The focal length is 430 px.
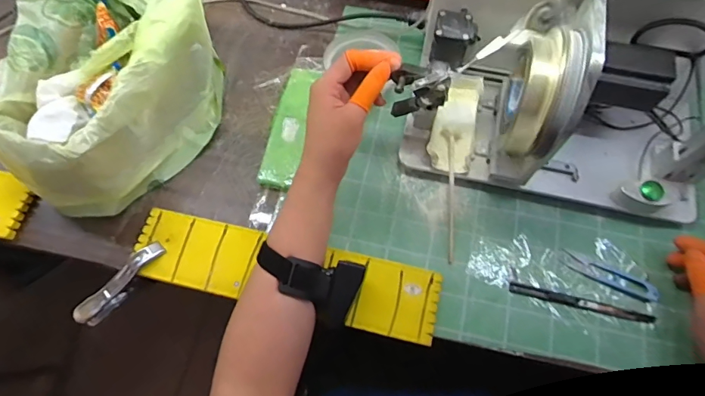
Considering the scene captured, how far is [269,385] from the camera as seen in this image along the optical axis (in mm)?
389

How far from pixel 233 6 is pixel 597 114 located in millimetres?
545

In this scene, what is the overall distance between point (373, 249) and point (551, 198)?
0.22 m

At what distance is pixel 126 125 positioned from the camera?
1.627 feet

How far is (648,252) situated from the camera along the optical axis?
50.2 centimetres

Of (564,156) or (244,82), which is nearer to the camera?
(564,156)

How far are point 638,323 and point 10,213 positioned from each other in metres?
0.73

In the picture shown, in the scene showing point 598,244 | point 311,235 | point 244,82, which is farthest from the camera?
point 244,82

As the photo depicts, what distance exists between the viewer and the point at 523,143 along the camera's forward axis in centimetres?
40.6

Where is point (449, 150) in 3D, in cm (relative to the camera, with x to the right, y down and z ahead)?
(11.9, -5.8, 53.3)

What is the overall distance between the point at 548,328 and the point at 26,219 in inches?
24.75

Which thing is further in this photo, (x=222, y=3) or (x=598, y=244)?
(x=222, y=3)

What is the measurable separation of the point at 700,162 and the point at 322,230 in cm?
43.6

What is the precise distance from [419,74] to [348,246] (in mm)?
210

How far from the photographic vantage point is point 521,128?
0.40 m

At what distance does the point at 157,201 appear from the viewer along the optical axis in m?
0.54

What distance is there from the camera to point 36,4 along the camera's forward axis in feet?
1.75

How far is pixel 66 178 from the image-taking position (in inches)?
18.33

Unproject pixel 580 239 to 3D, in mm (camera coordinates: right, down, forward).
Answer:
(269, 49, 513)

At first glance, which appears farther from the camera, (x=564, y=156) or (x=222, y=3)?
(x=222, y=3)

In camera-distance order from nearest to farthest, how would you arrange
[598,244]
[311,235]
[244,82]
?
1. [311,235]
2. [598,244]
3. [244,82]

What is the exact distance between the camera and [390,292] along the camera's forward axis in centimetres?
47.9

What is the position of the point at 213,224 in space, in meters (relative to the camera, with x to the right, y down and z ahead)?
(-0.164, 0.032, 0.515)
